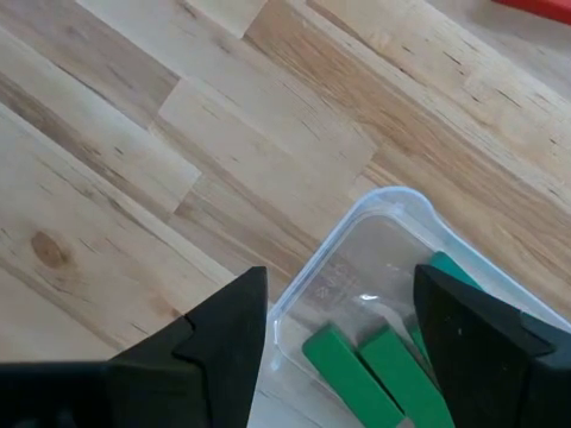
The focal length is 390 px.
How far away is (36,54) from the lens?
28.3cm

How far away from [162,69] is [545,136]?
10.59 inches

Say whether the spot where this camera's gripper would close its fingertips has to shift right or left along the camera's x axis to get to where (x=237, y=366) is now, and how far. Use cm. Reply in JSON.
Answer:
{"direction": "left", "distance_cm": 2.7}

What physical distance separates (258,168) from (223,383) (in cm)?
21.2

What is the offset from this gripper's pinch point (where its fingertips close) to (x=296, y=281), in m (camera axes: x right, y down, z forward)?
(-0.009, 0.027, 0.157)

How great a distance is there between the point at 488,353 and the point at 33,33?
34.1 cm

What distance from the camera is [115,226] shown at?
0.925 feet

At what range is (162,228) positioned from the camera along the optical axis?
0.279 m

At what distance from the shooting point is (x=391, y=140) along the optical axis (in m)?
0.263

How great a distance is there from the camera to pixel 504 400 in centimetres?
6.3

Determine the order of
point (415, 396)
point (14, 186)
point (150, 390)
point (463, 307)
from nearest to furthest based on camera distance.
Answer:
point (150, 390), point (463, 307), point (415, 396), point (14, 186)

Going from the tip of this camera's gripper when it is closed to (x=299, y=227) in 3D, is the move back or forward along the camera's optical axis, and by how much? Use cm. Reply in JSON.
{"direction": "forward", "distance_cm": 16.2}

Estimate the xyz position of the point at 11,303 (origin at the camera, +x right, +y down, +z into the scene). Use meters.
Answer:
(-0.199, 0.065, 0.290)

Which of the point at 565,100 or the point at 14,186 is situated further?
the point at 14,186

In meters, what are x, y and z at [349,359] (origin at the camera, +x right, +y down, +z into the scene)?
(0.042, 0.095, 0.250)

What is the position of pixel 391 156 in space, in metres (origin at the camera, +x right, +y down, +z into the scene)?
(0.074, -0.040, 0.263)

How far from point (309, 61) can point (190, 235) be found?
0.484ft

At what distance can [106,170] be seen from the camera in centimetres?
28.1

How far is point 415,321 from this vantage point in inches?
10.17

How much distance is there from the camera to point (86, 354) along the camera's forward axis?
0.940 feet

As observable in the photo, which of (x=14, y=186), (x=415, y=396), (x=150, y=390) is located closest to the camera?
(x=150, y=390)

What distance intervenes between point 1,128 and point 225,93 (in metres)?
0.164

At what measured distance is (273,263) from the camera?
0.272m

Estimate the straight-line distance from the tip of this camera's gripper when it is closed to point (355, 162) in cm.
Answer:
17.0

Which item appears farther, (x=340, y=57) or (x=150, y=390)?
(x=340, y=57)

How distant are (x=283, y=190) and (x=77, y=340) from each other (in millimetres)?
185

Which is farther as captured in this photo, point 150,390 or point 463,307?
point 463,307
